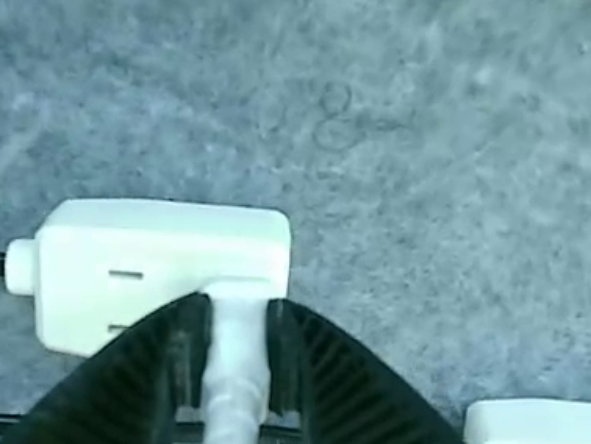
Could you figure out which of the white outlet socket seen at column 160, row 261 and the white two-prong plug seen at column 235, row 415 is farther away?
white outlet socket

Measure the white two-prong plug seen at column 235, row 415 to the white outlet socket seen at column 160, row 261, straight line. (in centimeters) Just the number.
3.9

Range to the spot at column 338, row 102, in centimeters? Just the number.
14.5

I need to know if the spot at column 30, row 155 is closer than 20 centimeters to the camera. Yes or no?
Yes

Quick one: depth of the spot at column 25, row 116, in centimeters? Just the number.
13.9

